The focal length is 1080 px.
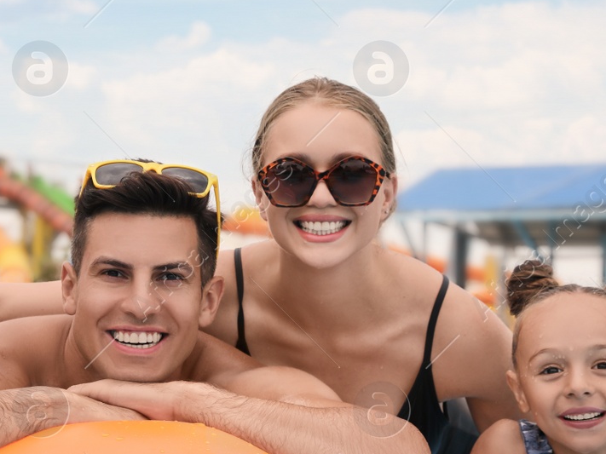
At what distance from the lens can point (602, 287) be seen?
428cm

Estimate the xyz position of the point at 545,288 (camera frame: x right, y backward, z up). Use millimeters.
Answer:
(950, -4351, -242)

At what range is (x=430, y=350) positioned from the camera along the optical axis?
4456 millimetres

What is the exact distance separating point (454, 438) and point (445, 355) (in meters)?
0.69

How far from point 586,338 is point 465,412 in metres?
1.28

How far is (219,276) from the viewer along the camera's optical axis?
4.36 metres

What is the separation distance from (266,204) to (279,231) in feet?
0.37

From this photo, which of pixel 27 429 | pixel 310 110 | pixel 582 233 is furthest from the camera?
pixel 582 233

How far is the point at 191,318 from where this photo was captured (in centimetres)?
366

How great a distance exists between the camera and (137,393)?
3496 mm

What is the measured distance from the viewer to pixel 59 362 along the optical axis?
3852 mm

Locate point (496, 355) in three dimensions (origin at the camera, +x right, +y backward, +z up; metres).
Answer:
(0.79, -4.51, -0.53)

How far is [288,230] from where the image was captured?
3.87 meters

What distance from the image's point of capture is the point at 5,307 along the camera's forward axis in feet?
15.4

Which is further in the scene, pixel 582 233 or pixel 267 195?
pixel 582 233

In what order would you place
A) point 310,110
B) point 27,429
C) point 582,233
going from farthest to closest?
point 582,233 → point 310,110 → point 27,429

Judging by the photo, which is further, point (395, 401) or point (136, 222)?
point (395, 401)

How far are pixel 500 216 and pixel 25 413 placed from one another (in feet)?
53.5

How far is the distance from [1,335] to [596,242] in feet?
53.3

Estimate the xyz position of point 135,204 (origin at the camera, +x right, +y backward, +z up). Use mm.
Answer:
(-566, -3620, 75)

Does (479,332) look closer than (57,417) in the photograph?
No

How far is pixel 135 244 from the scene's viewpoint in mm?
3572

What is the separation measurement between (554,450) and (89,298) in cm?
186
